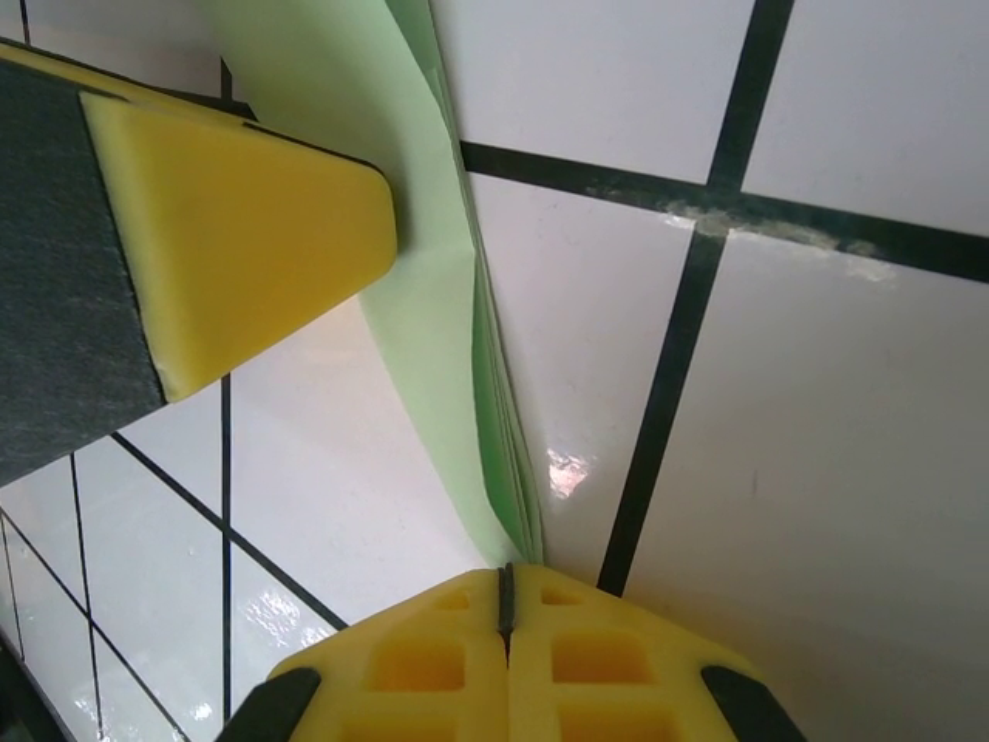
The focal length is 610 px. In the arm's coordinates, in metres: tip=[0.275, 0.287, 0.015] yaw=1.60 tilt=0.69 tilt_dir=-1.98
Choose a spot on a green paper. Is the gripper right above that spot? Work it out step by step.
Green paper: at (439, 364)
Going straight down, the gripper lands at: (529, 586)
Gap right in the picture ≈ -0.015 m
Gap up in the picture ≈ 0.035 m
Picture right, in the arm's axes = (cos(yaw), sin(yaw)) = (cos(1.60), sin(1.60)) = (-0.029, 1.000)
Picture up, in the arm's axes = (-sin(yaw), cos(yaw)) = (-1.000, -0.029)
Move = gap right * picture right + gap up * picture up = -0.015 * (-0.029, 1.000) + 0.035 * (-1.000, -0.029) = (-0.035, -0.016) m
Goal = tip + move = (0.275, 0.287) + (-0.035, -0.016) = (0.240, 0.271) m
Length of the move = sqrt((-0.035)^2 + (-0.016)^2) = 0.038 m
Lined up (within 0.02 m)? 0.038 >= 0.02, so no
